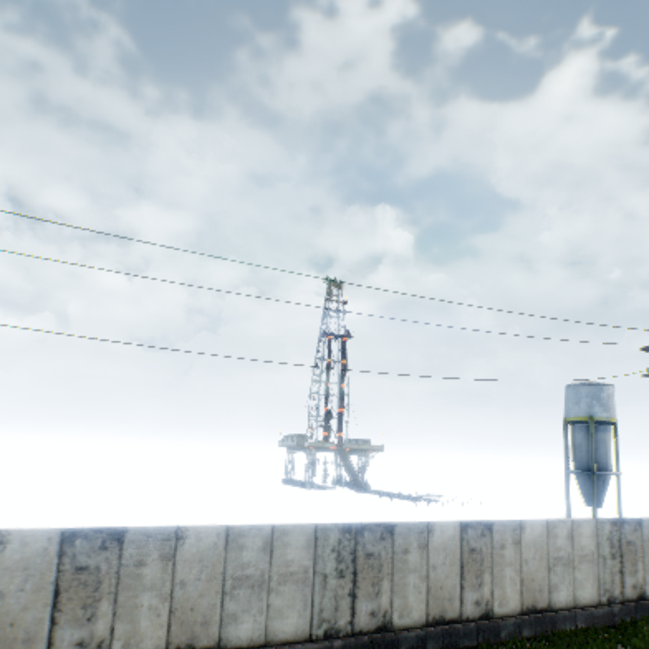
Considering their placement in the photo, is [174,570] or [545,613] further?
[545,613]

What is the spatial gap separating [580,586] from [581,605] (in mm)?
595

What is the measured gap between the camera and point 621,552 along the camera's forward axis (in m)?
18.4

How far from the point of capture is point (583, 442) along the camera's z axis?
4444 cm

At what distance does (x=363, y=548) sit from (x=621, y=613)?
1093 centimetres

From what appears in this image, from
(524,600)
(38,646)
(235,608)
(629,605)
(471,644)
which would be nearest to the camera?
(38,646)

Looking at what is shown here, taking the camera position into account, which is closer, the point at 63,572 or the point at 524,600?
the point at 63,572

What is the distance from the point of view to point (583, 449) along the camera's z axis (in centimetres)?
4430

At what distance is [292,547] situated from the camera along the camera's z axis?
1366 cm

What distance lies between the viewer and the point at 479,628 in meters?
15.4

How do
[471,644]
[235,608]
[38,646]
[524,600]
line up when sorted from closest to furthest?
[38,646]
[235,608]
[471,644]
[524,600]

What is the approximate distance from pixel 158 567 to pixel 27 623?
273cm

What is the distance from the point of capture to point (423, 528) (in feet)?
50.3

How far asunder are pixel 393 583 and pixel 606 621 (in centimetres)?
898

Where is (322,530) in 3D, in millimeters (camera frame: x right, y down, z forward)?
(-27, 5772, 14083)

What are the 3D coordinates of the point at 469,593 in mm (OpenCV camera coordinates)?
(4489, 8423, 15509)

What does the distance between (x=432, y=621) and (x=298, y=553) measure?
4.83 meters

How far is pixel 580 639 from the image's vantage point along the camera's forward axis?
1587 centimetres

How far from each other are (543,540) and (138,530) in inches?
510

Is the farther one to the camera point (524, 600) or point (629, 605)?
point (629, 605)

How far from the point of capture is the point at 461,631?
1509 centimetres

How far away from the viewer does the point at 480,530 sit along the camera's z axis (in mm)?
16145

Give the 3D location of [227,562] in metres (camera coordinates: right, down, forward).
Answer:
(-2.38, 6.07, 12.95)
